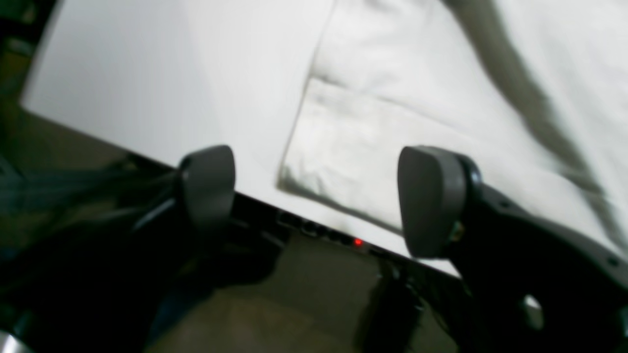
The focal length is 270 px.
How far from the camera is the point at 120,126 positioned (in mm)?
181

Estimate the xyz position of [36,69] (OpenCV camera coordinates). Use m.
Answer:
(-0.205, -0.080, 0.188)

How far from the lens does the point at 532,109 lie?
155mm

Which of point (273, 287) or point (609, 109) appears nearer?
point (609, 109)

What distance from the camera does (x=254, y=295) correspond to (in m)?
0.966

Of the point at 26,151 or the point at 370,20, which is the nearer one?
the point at 370,20

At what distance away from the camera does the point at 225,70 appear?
0.573 ft

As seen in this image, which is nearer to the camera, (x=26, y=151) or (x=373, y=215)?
(x=373, y=215)

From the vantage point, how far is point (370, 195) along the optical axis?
165 millimetres

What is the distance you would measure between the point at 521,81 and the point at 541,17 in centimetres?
3.9

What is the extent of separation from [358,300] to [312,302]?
16.3cm

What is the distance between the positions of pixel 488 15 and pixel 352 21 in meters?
0.081

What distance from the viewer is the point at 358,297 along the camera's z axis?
92.1 centimetres

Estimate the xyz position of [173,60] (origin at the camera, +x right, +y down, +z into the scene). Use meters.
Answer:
(-0.098, -0.080, 0.178)

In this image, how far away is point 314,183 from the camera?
16.9 cm

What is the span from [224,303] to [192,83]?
0.986 meters

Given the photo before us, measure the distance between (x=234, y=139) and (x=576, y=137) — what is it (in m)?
0.206

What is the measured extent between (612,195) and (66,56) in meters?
0.363

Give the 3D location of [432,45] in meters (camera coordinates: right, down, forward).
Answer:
(0.069, -0.082, 0.162)

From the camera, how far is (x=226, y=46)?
175mm

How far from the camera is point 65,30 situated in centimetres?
18.6
